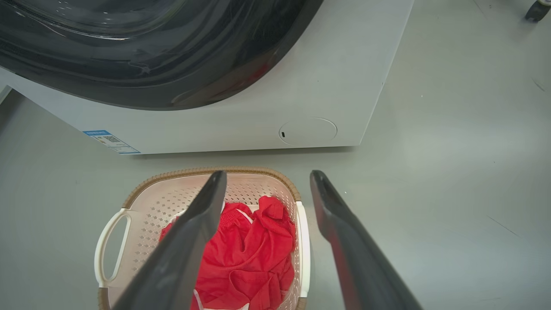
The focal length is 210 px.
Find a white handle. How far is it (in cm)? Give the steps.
Location: (104, 281)
Opposite edges: (99, 286), (120, 210)
Size in the image = sqrt((120 - 99)^2 + (286 - 210)^2) = 79 px
Real size ≈ 11.1 cm
Depth = focal length * real size / size in the image = 210 * 11.1 / 79 = 29.5 cm
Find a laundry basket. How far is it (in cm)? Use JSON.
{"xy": [161, 197], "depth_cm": 38.5}
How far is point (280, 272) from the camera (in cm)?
34.1
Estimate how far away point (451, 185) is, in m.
0.402
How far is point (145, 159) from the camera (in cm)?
61.7
